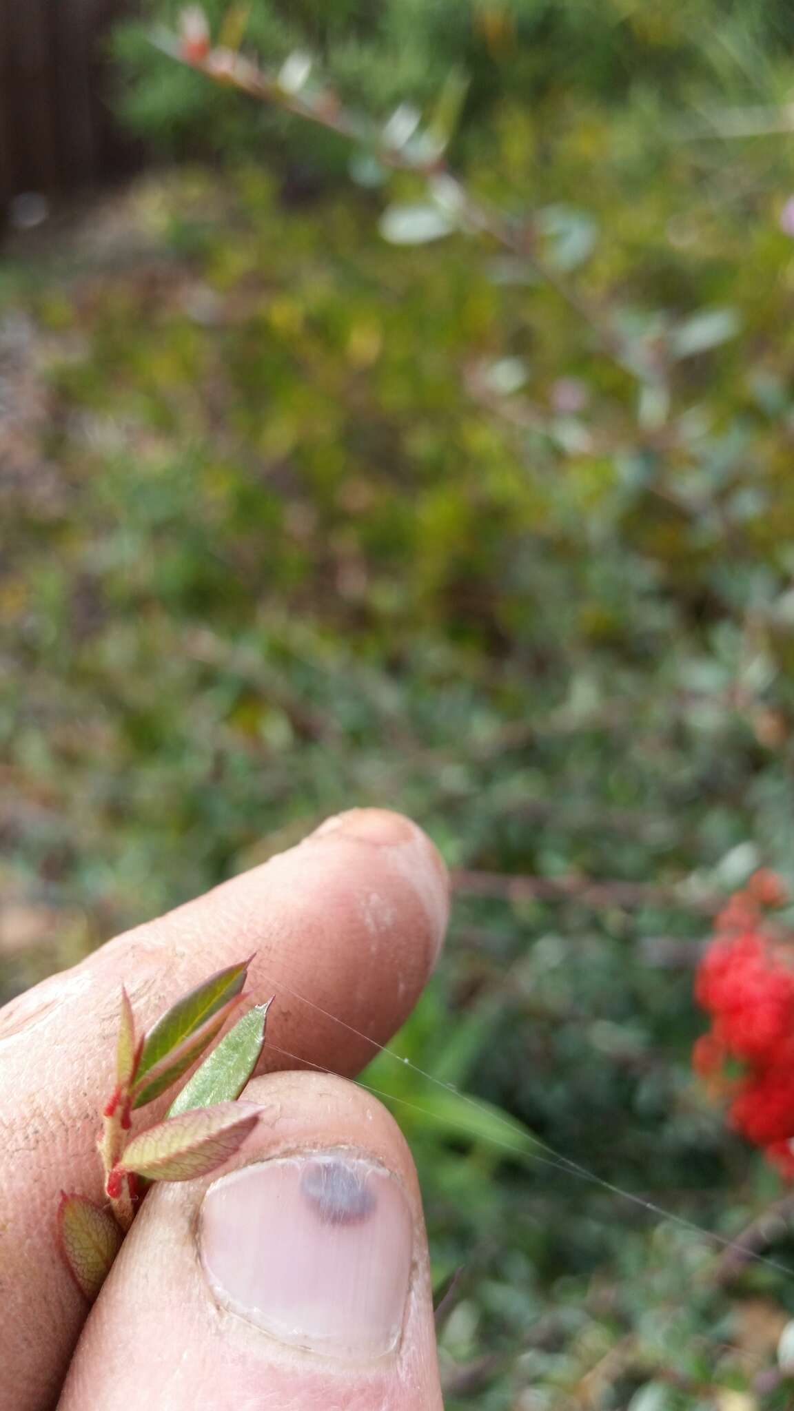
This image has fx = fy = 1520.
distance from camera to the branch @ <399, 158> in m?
Roughly 0.531 m.
